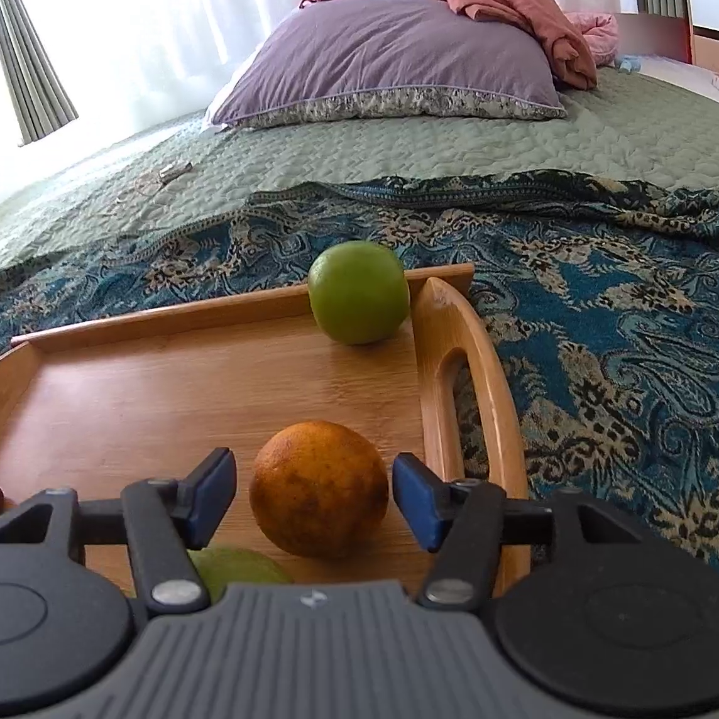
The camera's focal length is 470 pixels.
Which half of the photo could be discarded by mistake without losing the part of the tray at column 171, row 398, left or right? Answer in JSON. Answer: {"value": "right"}
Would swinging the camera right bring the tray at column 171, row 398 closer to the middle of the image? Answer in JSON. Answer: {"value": "no"}
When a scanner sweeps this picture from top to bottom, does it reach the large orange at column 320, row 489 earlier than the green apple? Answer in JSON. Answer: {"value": "no"}
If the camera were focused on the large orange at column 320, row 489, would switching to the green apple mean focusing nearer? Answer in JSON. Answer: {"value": "no"}
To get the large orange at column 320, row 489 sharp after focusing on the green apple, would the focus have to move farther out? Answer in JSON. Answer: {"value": "no"}
